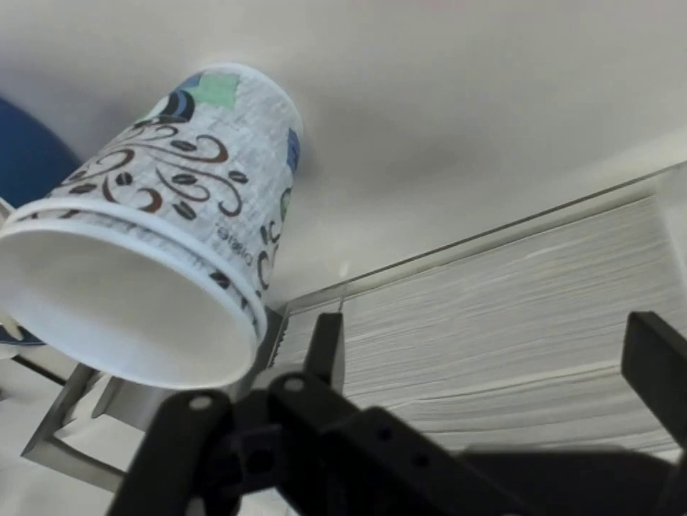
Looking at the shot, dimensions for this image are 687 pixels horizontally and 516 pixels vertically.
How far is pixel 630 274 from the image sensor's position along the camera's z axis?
22.4 centimetres

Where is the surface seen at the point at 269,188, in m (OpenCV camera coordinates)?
(-0.027, -0.026, 0.200)

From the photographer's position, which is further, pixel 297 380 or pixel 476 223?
pixel 476 223

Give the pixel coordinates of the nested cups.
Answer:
[177,168]

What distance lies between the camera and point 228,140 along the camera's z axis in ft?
0.638

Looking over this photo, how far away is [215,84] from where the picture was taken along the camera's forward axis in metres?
0.217

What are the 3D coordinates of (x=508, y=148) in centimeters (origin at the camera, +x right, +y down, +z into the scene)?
(7.8, -5.2, 24.3)

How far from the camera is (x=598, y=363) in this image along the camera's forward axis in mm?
209

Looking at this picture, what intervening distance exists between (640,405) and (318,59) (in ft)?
0.631

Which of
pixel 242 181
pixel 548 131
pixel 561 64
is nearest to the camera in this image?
pixel 242 181

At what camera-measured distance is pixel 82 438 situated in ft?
1.189

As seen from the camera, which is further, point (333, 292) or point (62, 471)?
point (62, 471)

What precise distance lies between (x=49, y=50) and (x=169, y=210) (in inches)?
6.00

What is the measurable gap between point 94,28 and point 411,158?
0.154 meters

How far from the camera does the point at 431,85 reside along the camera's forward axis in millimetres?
228

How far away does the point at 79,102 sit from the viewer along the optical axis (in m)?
0.277

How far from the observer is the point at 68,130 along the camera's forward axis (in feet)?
0.958

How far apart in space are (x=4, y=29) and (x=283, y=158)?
0.488ft
